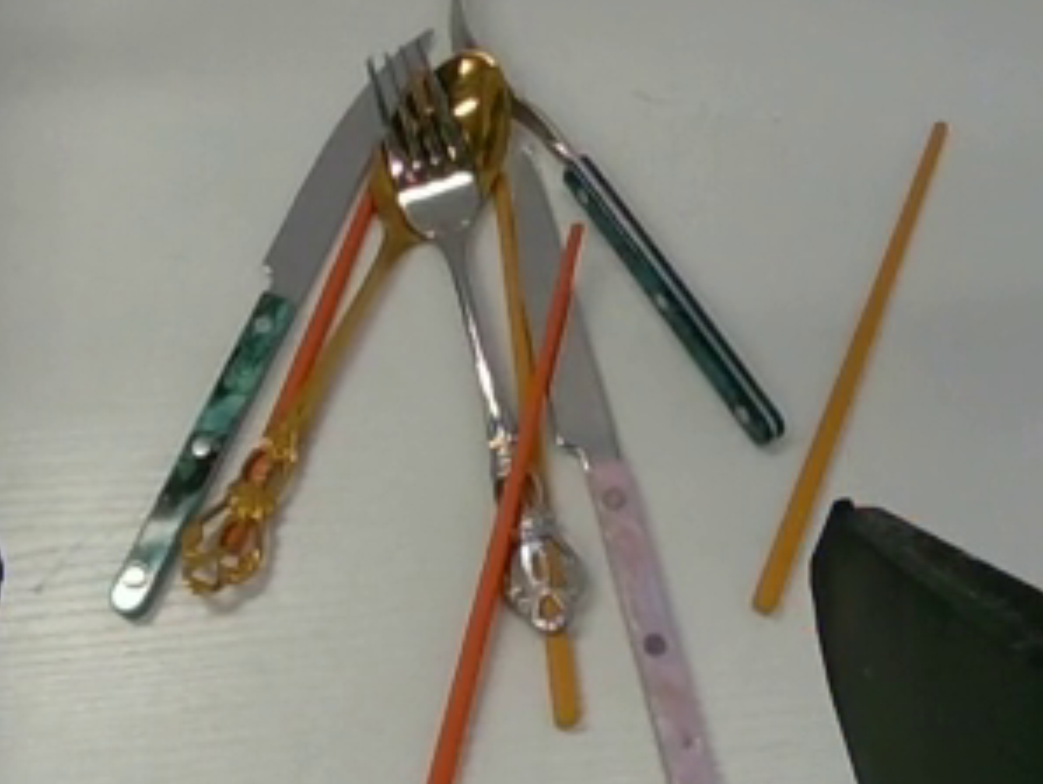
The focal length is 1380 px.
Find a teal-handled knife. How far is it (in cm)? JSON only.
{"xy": [316, 215], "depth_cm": 47.4}
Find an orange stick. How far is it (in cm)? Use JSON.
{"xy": [558, 309], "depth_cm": 44.8}
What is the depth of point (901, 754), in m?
0.12
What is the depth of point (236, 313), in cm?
46.3
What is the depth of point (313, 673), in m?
0.41
